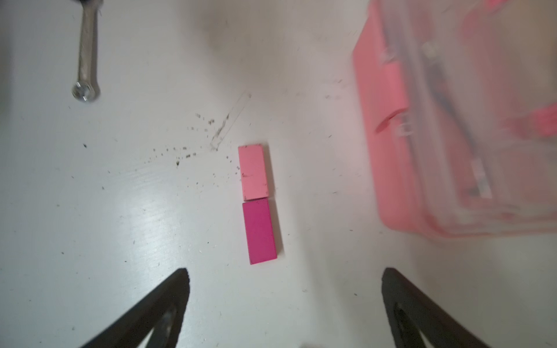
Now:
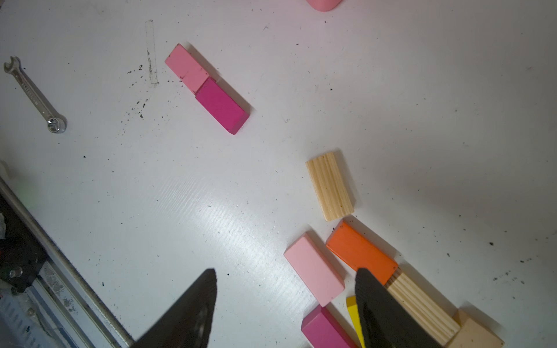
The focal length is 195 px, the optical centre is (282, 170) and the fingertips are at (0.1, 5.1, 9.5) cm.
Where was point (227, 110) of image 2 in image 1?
[262, 241]
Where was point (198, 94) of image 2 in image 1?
[247, 203]
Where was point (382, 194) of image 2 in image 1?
out of view
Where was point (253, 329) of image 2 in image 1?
out of view
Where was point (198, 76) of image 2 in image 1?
[259, 188]
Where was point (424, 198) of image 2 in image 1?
out of view
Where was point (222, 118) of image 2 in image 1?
[253, 245]
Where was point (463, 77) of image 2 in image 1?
out of view
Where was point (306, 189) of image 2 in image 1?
out of view
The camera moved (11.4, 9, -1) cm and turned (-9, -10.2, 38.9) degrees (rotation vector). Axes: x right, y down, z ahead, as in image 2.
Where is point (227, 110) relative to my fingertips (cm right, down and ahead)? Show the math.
Match in image 1: (262, 241)
Lens distortion: small
Without the rotation = (262, 241) rotated by (9, 10.2, -38.9) degrees = (332, 197)
Parallax in x = 332 − 227 = 105 px
Pixels from centre = 332 − 282 = 50 px
Depth = (focal length × move right − pixels from centre × move ahead) / parallax = (195 × 11.4 − 50 × (-1)) / 105 = (2223 − (-50)) / 105 = 2273 / 105 = 21.6 cm
Right of the camera ≈ -6.2 cm
Down from the camera ≈ -6.3 cm
Offset = (right, down, depth) − fingertips = (-6.2, -6.3, 21.6) − (0.1, 5.1, 9.5) = (-6.3, -11.4, 12.1) cm
Between the fingers? no
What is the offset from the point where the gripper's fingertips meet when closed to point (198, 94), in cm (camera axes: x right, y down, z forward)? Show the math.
Match in image 1: (247, 203)
Lens distortion: small
Without the rotation = (247, 203) rotated by (9, 10.2, -38.9) degrees = (298, 177)
Parallax in x = 298 − 198 = 100 px
Pixels from centre = 298 − 282 = 16 px
Depth = (focal length × move right − pixels from centre × move ahead) / parallax = (195 × 11.4 − 16 × (-1)) / 100 = (2223 − (-16)) / 100 = 2239 / 100 = 22.4 cm
Right of the camera ≈ -9.7 cm
Down from the camera ≈ -8.2 cm
Offset = (right, down, depth) − fingertips = (-9.7, -8.2, 22.4) − (0.1, 5.1, 9.5) = (-9.8, -13.3, 12.9) cm
Between the fingers? no
